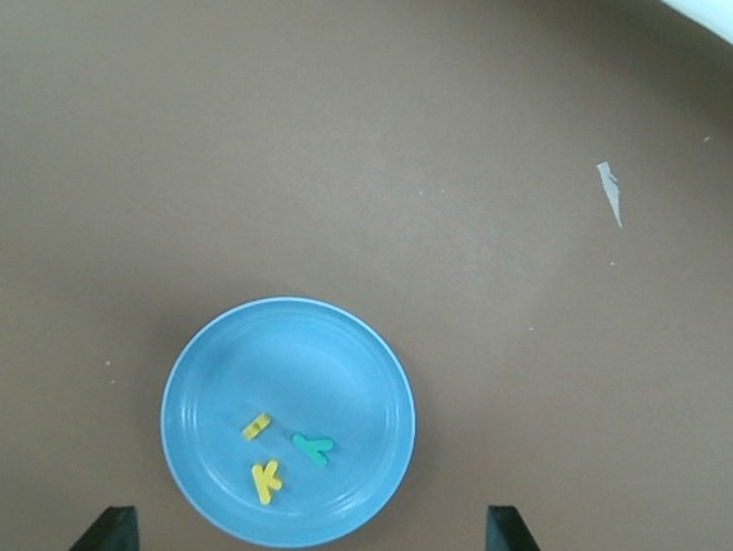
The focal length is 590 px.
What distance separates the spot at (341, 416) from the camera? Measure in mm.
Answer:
Roughly 472 millimetres.
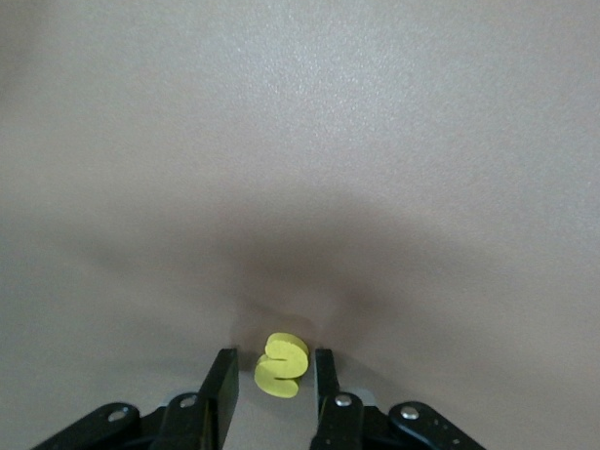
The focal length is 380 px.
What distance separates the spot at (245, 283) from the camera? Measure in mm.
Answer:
Roughly 154 millimetres.
